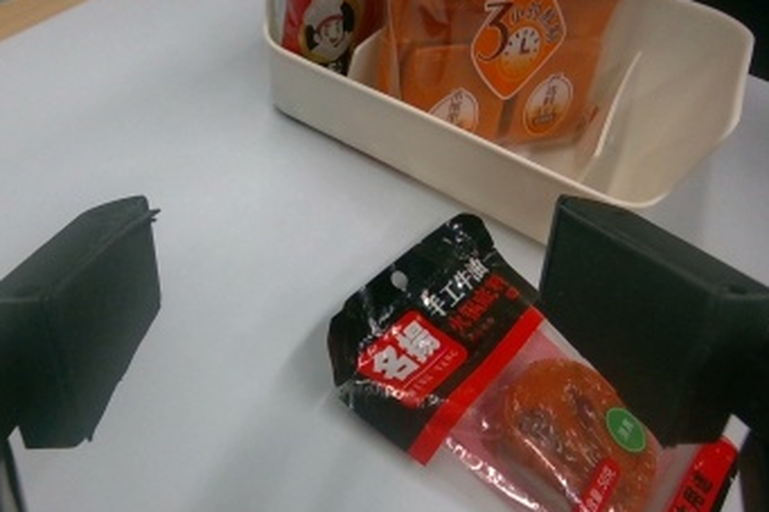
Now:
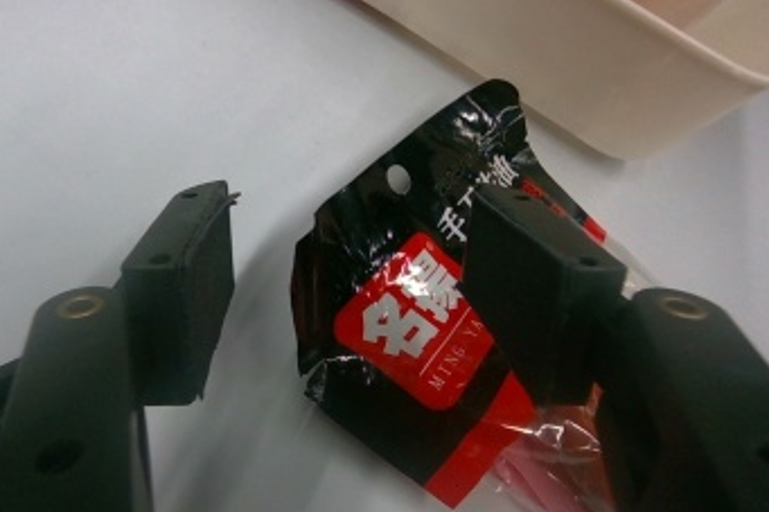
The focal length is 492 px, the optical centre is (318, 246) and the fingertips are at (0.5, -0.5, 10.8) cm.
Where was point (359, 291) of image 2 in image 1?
[372, 344]
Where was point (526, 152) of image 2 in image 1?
[494, 254]
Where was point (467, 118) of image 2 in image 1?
[448, 237]
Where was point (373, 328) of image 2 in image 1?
[379, 365]
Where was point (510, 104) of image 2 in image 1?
[477, 228]
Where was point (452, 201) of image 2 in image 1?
[436, 291]
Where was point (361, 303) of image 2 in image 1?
[373, 351]
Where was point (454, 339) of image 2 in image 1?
[427, 371]
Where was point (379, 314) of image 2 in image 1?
[384, 357]
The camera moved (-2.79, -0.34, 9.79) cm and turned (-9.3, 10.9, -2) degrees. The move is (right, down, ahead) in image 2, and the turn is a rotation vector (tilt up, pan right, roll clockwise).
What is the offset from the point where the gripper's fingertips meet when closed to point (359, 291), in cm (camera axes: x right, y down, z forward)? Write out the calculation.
In image 1: (372, 344)
Lens distortion: small
Without the rotation = (372, 344) rotated by (9.3, -10.9, 2) degrees = (276, 263)
Parallax in x = 276 - 359 = -83 px
Pixels from centre = 276 - 318 = -42 px
Depth = (focal length * move right - pixels from centre * move ahead) / parallax = (492 * (-2.79) - (-42) * 9.79) / (-83) = (-1372.68 - (-411.18)) / (-83) = -961.5 / (-83) = 11.6 cm
Right of the camera = (x - centre x) * depth / focal length = (359 - 318) * 11.6 / 492 = 1.0 cm
Down from the camera = (y - centre y) * depth / focal length = (291 - 246) * 11.6 / 492 = 1.1 cm
From the fingertips = (right, down, depth) - fingertips = (1.0, 1.1, 11.6) - (0.5, -0.5, 10.8) = (0.5, 1.6, 0.8) cm
Between the fingers? maybe
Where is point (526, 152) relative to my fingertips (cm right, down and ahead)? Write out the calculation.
In image 1: (494, 254)
Lens distortion: small
Without the rotation = (494, 254) rotated by (9.3, -10.9, 2) degrees = (396, 179)
Parallax in x = 396 - 526 = -130 px
Pixels from centre = 396 - 318 = 78 px
Depth = (focal length * move right - pixels from centre * move ahead) / parallax = (492 * (-2.79) - 78 * 9.79) / (-130) = (-1372.68 - 763.62) / (-130) = -2136.3 / (-130) = 16.4 cm
Right of the camera = (x - centre x) * depth / focal length = (526 - 318) * 16.4 / 492 = 6.9 cm
Down from the camera = (y - centre y) * depth / focal length = (152 - 246) * 16.4 / 492 = -3.1 cm
From the fingertips = (right, down, depth) - fingertips = (6.9, -3.1, 16.4) - (0.5, -0.5, 10.8) = (6.4, -2.6, 5.6) cm
Between the fingers? no
